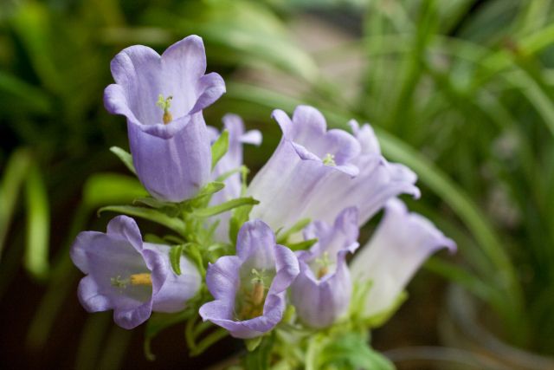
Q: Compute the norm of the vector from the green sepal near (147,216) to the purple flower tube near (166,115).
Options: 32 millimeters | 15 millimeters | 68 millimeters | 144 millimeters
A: 32 millimeters
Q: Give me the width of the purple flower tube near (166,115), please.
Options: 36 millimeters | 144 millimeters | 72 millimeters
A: 36 millimeters
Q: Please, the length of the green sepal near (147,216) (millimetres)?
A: 27 millimeters.
